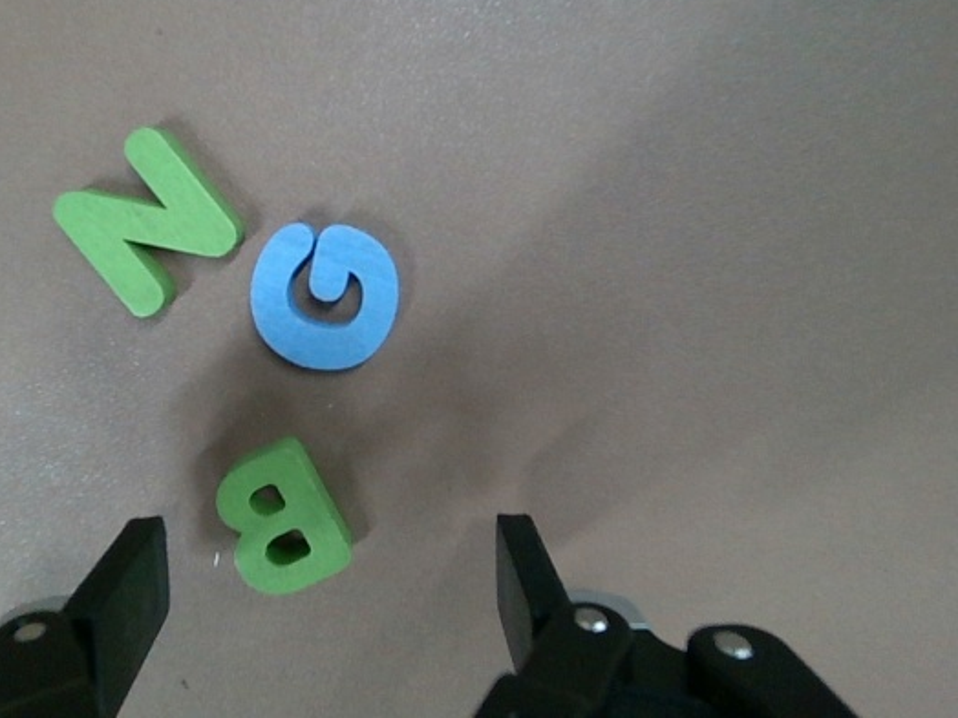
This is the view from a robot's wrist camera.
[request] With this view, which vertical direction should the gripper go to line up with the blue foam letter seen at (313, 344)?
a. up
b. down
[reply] a. up
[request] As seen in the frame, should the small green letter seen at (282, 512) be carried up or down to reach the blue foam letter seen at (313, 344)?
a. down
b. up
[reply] b. up
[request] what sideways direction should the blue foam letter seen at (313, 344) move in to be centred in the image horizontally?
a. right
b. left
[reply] a. right
